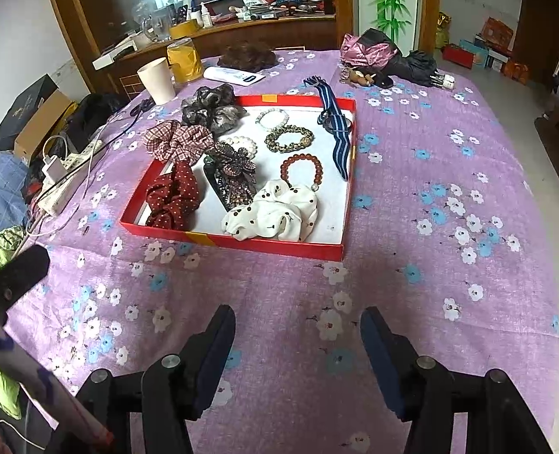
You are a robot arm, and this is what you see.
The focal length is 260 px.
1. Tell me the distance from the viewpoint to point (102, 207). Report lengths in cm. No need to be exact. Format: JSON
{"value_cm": 34}
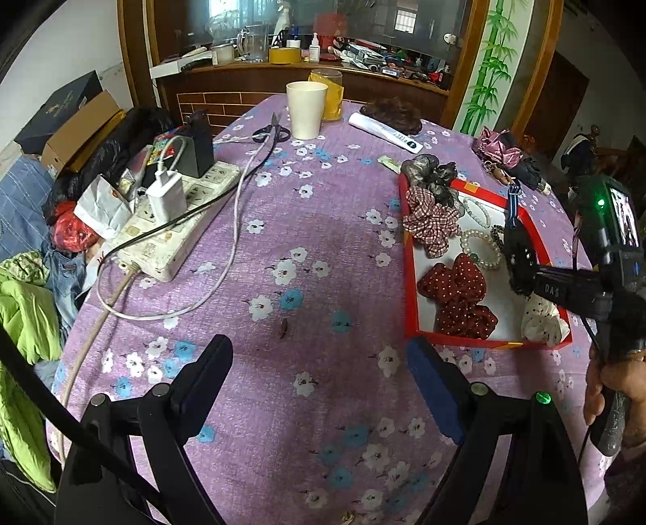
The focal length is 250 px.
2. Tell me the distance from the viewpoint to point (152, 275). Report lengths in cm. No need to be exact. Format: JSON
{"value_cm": 22}
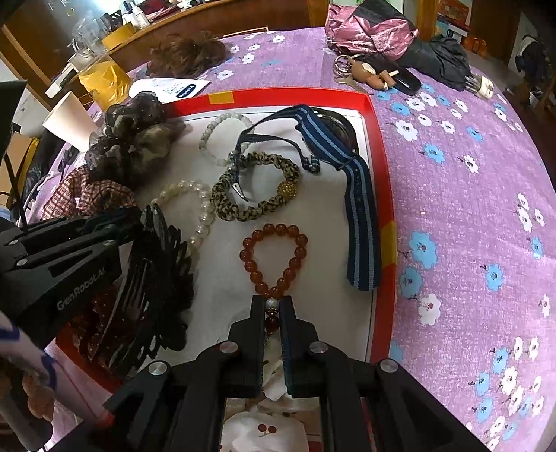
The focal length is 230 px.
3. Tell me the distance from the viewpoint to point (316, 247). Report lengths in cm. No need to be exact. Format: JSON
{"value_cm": 14}
